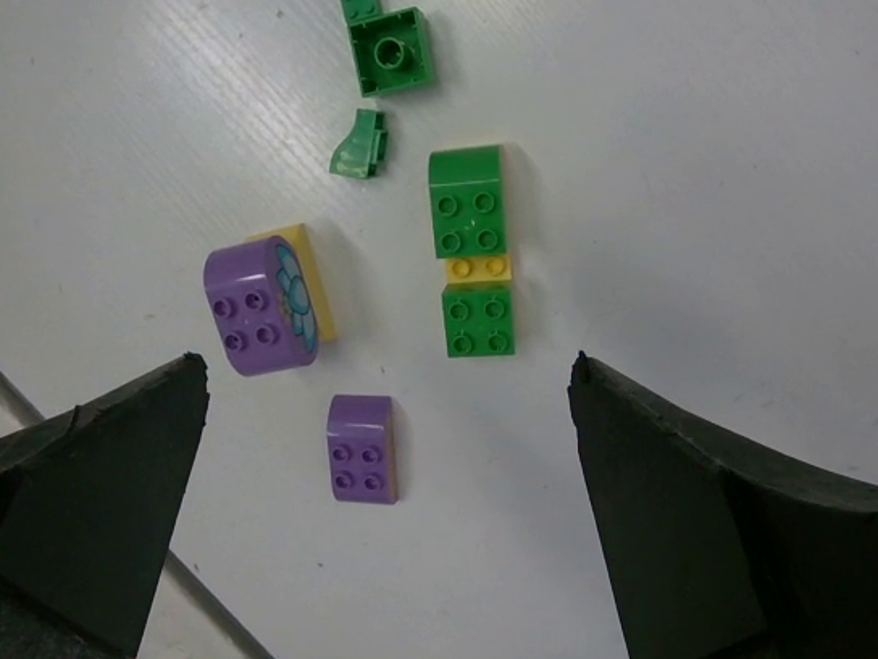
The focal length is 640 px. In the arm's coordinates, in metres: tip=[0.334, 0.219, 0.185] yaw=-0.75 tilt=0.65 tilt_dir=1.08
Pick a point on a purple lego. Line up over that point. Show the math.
Purple lego: pixel (257, 293)
Spot straight below the gripper: (461, 256)
Offset right in the image ≈ -0.085 m
Offset up in the image ≈ -0.014 m
Image right, in the arm's axes = (cos(yaw), sin(yaw)) = (cos(-0.75), sin(-0.75)) = (0.732, -0.682)
Image up, in the arm's axes = (-sin(yaw), cos(yaw)) = (0.682, 0.732)
Move = offset right · image right + offset up · image up = -0.085 · (0.732, -0.682) + (-0.014) · (0.682, 0.732) = (-0.072, 0.048) m
New position = tip + move = (0.334, 0.219) + (-0.072, 0.048) = (0.262, 0.267) m
Distance to move = √((-0.072)² + 0.048²) = 0.087 m
Lined up before moving (within 0.02 m)? 0.087 ≥ 0.02, so no
